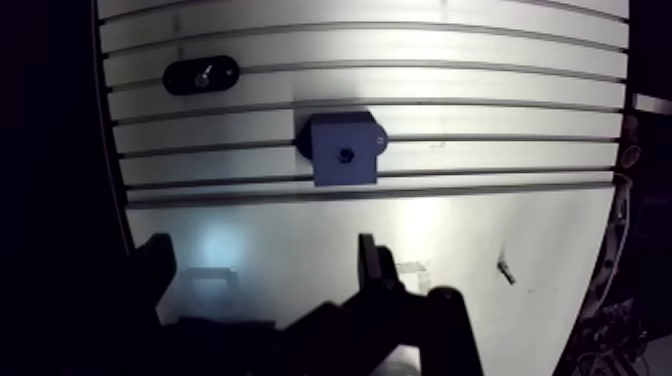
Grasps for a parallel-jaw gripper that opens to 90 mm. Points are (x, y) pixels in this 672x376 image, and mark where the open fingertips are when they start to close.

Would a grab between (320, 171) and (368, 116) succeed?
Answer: No

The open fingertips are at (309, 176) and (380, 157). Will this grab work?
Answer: Yes

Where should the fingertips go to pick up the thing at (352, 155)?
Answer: [[306, 148], [380, 146]]

